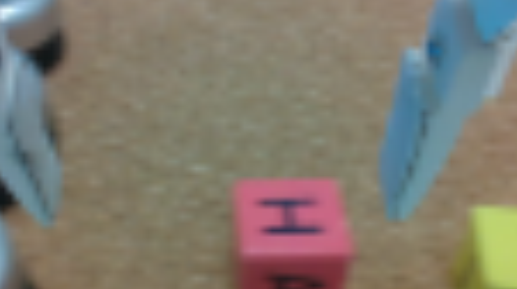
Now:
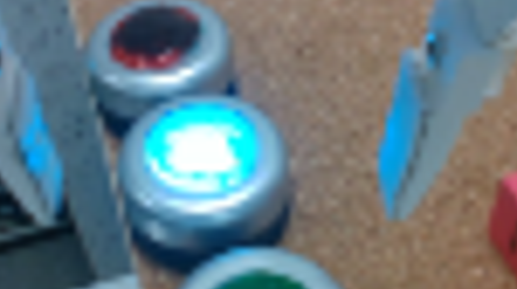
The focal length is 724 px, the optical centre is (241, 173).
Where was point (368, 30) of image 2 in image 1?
[224, 40]
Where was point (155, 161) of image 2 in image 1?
out of view
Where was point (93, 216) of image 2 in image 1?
hidden
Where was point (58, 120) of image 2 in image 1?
hidden
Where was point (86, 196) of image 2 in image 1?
hidden
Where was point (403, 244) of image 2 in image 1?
[141, 236]
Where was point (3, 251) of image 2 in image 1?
out of view
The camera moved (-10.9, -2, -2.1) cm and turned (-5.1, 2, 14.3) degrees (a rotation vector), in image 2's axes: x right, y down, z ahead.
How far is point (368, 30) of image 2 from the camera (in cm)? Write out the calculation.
Match in image 1: (224, 40)
Lens distortion: small
Without the rotation = (224, 40) rotated by (5.1, -2, -14.3) degrees = (157, -16)
Parallax in x = 157 - 368 = -211 px
Pixels from centre = 157 - 241 = -84 px
Depth = (focal length · move right - pixels from centre · move ahead) / parallax = (724 · (-10.9) - (-84) · (-2.1)) / (-211) = (-7891.6 - 176.4) / (-211) = -8068 / (-211) = 38.2 cm
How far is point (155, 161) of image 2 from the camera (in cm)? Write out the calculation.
Match in image 1: out of view, so can't triangulate
Estimated depth ≈ 27.6 cm
